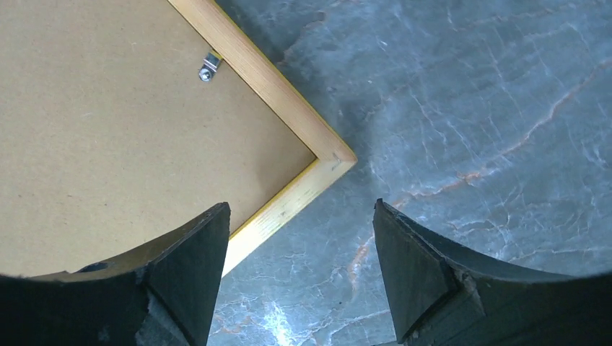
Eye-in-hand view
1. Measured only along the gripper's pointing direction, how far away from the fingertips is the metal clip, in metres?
Still 0.071 m.
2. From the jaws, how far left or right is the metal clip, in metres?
Looks like 0.047 m to the left.
